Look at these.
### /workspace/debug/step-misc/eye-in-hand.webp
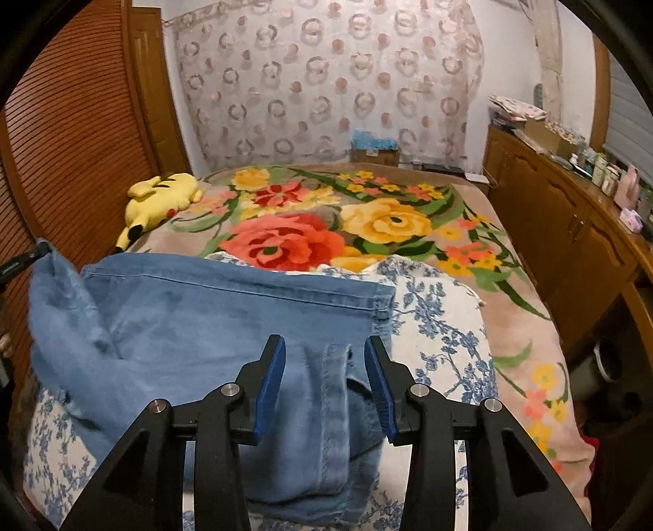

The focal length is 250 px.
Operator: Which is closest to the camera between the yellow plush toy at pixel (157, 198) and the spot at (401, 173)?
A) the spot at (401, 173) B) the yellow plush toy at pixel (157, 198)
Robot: B
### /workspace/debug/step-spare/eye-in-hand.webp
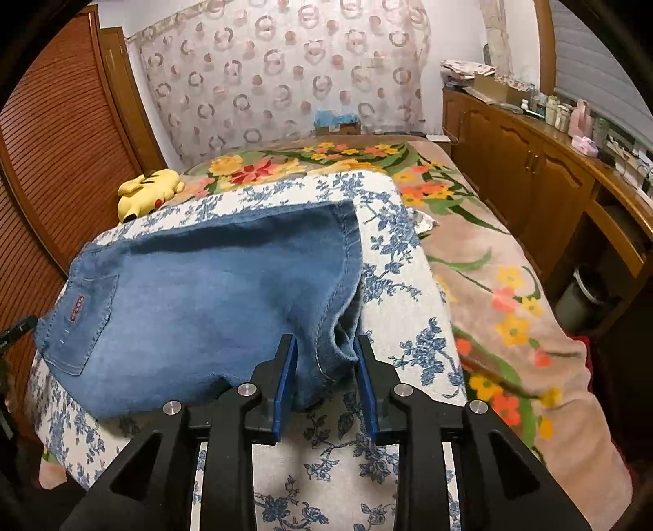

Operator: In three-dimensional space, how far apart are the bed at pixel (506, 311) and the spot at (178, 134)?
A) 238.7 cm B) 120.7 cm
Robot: A
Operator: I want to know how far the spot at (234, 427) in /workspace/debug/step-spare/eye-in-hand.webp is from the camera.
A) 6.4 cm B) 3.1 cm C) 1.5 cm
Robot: A
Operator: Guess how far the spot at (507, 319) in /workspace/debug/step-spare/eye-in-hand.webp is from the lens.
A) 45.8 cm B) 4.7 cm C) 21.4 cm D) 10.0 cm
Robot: A
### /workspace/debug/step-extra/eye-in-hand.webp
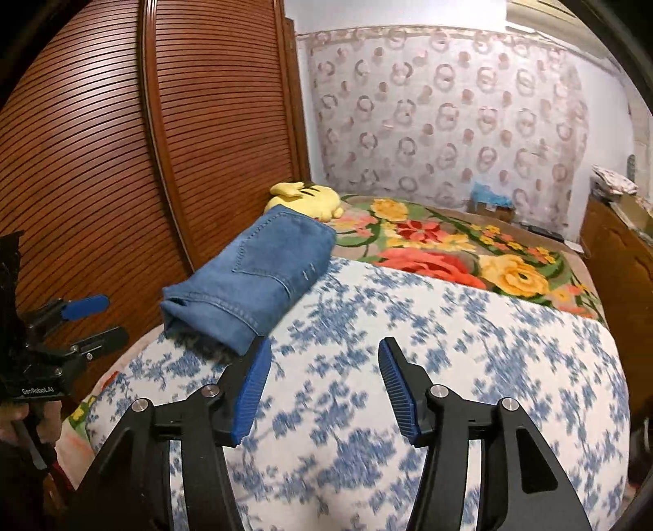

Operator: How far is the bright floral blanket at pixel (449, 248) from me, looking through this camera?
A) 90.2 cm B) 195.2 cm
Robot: A
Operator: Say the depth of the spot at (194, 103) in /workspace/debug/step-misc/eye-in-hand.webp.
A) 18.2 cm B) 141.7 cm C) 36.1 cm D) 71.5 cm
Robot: B
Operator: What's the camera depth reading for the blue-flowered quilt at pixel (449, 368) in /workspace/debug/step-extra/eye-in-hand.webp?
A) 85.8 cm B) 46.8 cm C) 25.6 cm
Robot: C
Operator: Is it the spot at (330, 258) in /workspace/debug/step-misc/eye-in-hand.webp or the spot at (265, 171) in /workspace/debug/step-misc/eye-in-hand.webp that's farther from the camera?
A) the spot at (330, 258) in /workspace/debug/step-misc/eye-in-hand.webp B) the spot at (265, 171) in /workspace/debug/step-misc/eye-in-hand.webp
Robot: B
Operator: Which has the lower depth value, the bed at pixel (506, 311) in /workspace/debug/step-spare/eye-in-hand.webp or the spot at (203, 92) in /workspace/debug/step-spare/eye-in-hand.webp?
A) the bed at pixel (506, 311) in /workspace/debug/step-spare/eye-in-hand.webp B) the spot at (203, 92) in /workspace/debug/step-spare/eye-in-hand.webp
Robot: A
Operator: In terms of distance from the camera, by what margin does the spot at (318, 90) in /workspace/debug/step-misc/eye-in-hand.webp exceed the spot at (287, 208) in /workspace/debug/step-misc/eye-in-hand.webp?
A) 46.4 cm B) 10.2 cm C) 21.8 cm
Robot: A
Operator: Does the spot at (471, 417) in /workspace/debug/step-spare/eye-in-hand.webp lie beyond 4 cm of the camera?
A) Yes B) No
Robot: A
